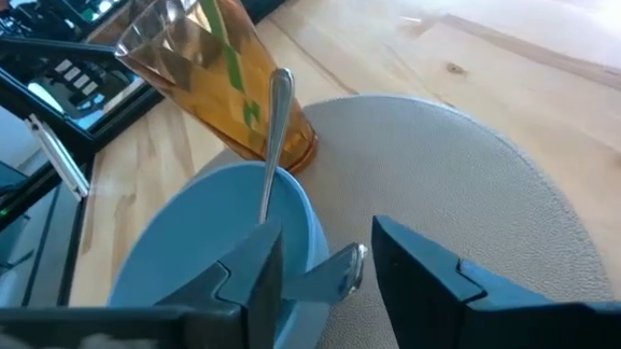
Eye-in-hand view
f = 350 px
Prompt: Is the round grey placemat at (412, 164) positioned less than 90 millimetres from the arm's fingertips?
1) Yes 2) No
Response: 2) No

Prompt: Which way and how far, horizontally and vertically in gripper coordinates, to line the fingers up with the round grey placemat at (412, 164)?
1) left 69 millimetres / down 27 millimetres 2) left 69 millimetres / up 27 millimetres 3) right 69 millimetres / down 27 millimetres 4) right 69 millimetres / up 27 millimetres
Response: 3) right 69 millimetres / down 27 millimetres

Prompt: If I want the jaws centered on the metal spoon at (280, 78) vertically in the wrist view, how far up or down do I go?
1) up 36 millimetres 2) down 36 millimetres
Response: 1) up 36 millimetres

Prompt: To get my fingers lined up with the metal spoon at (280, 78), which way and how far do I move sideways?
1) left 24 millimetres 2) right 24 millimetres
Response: 1) left 24 millimetres

